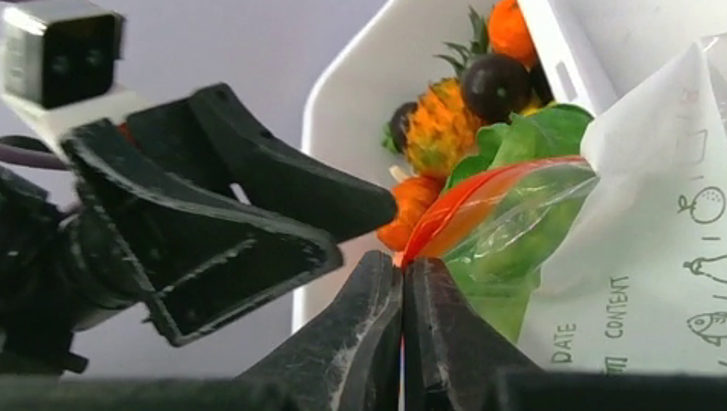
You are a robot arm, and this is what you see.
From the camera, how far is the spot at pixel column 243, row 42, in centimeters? Roughly 73.1 cm from the viewpoint.
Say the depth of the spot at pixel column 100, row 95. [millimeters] It's roughly 321 mm from the lens.
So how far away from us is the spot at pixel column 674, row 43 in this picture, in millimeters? 525 mm from the camera.
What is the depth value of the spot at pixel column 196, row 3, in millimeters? Somewhere near 697 mm.
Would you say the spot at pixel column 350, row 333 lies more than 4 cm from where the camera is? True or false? true
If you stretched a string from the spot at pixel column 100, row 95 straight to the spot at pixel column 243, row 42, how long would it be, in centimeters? ~42.9 cm
